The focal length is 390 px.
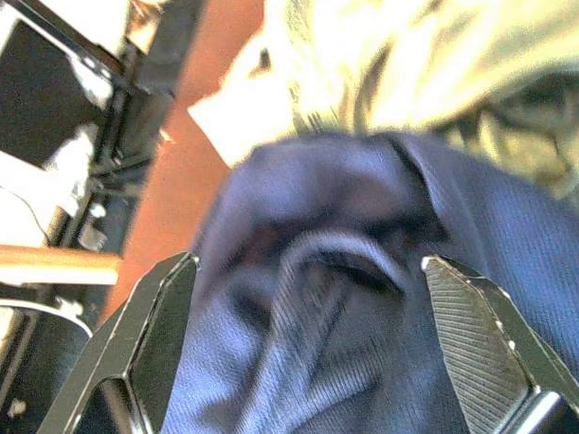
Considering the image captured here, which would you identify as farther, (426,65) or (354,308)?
(426,65)

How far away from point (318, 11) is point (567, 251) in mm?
195

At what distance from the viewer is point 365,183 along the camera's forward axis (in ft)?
0.459

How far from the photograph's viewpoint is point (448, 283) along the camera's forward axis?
0.094 metres

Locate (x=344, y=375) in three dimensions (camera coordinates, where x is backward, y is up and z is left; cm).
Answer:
(-11.1, -4.6, -1.6)

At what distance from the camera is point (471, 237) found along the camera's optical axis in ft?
0.379

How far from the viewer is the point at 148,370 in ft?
0.235

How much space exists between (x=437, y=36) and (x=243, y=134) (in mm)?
126

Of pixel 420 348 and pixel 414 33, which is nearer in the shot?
pixel 420 348

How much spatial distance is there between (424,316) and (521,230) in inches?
1.50

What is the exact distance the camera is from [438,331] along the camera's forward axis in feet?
0.326

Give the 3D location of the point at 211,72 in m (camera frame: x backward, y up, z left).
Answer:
(-0.305, 0.115, 0.062)

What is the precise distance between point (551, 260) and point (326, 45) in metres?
0.170

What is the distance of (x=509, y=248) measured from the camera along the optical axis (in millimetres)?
112

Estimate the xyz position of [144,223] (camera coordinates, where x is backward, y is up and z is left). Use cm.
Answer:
(-28.5, -0.5, 10.7)

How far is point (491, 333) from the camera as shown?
0.074 m

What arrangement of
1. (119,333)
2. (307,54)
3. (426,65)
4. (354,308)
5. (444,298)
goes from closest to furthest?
(119,333) < (444,298) < (354,308) < (426,65) < (307,54)

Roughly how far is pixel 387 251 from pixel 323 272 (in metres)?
0.022

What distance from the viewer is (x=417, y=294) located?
111mm

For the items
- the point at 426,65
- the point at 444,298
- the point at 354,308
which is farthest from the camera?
the point at 426,65

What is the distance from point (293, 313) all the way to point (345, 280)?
21 mm

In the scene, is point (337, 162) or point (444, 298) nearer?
point (444, 298)

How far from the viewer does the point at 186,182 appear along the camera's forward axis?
0.276m
